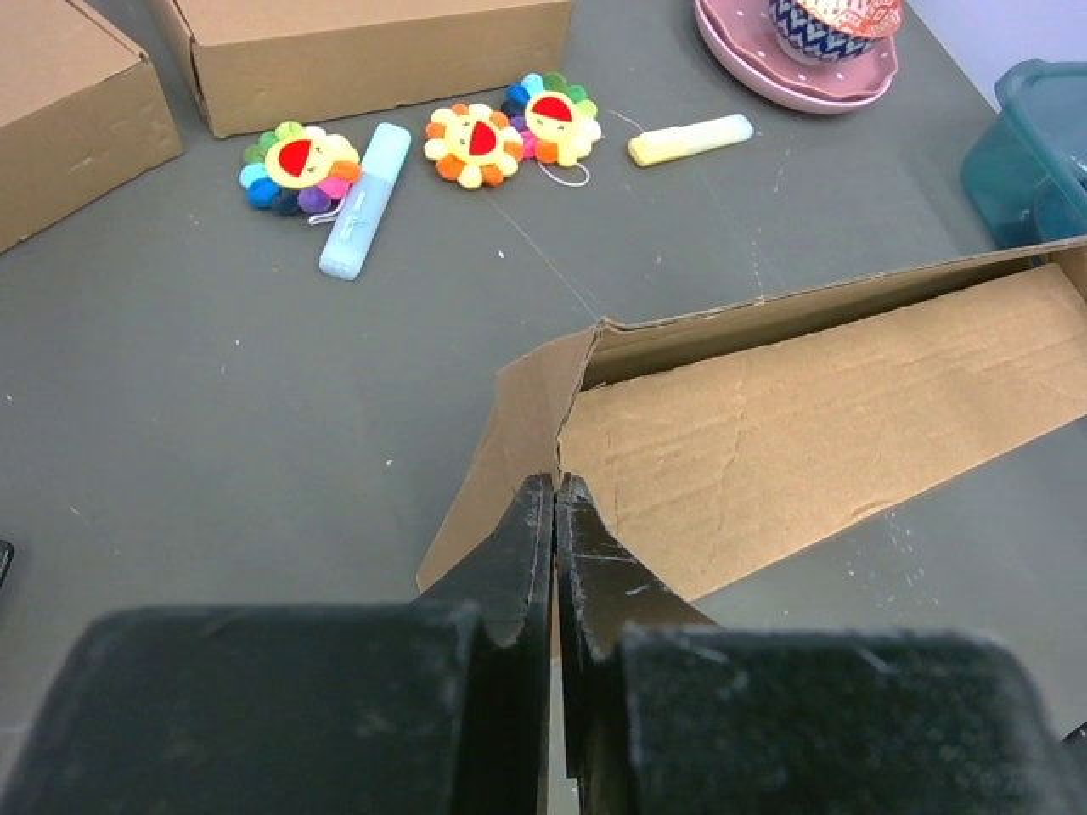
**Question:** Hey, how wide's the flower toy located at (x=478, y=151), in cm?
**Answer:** 7 centimetres

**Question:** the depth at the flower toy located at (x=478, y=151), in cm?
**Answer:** 44 centimetres

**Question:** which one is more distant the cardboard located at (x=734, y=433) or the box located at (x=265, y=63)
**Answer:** The box

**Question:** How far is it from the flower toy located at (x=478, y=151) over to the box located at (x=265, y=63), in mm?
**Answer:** 135 millimetres

